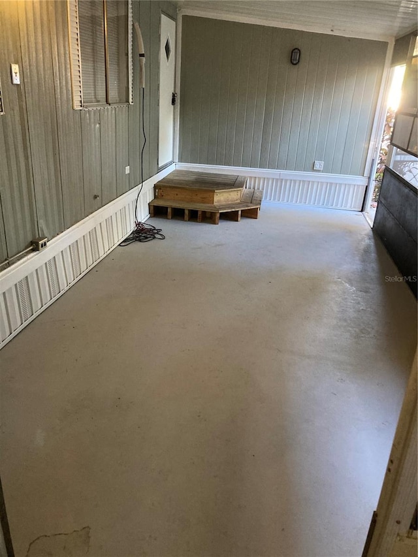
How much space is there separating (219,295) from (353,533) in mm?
2183

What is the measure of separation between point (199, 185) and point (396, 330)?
134 inches

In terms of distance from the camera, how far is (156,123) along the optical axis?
5.52m

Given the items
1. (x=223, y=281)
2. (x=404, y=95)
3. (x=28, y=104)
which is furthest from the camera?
(x=404, y=95)

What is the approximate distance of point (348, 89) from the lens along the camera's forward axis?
6.17m

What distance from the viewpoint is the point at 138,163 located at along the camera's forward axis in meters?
5.01

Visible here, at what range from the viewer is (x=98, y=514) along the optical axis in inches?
65.8

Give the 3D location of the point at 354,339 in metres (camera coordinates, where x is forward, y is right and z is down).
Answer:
(3.07, 1.07, 0.45)

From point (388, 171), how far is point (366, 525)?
15.3ft

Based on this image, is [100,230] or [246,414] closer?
[246,414]

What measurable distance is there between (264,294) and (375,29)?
14.3ft

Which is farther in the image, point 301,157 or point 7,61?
point 301,157

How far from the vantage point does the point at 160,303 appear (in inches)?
133

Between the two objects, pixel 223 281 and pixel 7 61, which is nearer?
pixel 7 61

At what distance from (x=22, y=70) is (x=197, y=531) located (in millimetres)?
2727

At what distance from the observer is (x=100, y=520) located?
5.41 ft

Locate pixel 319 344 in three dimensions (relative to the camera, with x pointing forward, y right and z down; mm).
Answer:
(2988, 788, 472)

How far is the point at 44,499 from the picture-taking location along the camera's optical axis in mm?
1713

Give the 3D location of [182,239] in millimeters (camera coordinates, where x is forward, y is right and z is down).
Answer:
(4910, -311, -461)

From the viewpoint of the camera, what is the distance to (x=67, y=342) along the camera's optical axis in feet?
9.14

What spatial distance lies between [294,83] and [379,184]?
2390 millimetres

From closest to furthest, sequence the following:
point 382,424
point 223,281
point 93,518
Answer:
point 93,518 < point 382,424 < point 223,281

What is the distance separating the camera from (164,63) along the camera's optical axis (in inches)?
220
